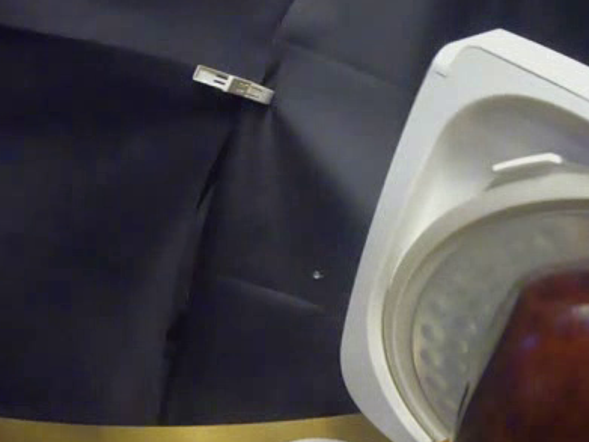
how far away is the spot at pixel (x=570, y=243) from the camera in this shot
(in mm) 138 mm, roughly.
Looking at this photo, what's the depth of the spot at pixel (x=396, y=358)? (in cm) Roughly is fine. Roughly 22 cm.
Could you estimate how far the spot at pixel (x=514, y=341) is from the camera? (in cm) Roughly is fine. Estimated at 5 cm.
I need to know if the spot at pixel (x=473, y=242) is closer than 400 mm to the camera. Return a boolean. true
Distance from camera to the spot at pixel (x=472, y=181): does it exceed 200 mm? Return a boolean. false
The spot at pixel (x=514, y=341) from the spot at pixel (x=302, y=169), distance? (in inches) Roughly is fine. It comes to 23 in.
